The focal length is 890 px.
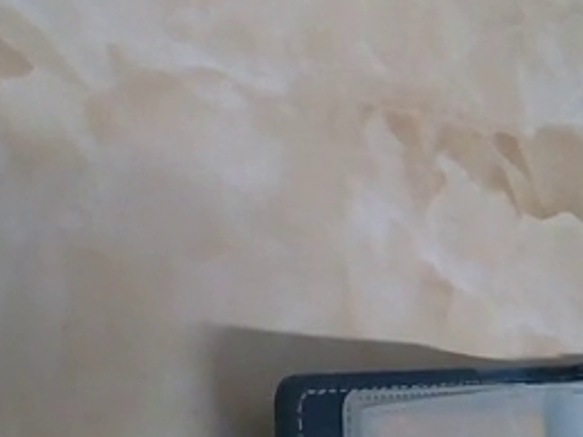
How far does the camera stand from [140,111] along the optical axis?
16.5 centimetres

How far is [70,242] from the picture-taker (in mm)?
150

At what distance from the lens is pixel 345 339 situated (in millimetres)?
184

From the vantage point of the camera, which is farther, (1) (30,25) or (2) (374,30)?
(2) (374,30)

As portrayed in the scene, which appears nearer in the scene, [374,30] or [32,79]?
[32,79]

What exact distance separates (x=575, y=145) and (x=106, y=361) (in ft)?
0.500

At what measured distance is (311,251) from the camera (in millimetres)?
183

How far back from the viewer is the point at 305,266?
18.1 centimetres

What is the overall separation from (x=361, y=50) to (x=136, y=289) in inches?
3.25

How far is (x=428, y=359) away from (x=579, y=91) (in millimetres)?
99

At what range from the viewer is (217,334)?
16.4 cm

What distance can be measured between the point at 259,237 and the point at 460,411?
0.186 feet

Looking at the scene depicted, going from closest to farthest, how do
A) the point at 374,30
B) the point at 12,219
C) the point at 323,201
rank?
1. the point at 12,219
2. the point at 323,201
3. the point at 374,30

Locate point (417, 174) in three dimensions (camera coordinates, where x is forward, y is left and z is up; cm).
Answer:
(20.8, -2.8, 1.0)

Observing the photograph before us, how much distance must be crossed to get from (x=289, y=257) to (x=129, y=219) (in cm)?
3.6

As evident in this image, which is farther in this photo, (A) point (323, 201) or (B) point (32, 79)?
(A) point (323, 201)

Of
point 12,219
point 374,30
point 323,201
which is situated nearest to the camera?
point 12,219

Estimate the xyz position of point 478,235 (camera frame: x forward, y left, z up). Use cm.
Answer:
(21.6, -4.3, -0.4)

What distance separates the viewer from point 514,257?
223 mm

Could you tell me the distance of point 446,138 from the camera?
0.218 metres

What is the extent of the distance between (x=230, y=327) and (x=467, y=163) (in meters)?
0.082

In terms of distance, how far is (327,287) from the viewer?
184 mm

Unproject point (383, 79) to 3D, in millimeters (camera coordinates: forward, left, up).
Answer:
(209, -20, 31)
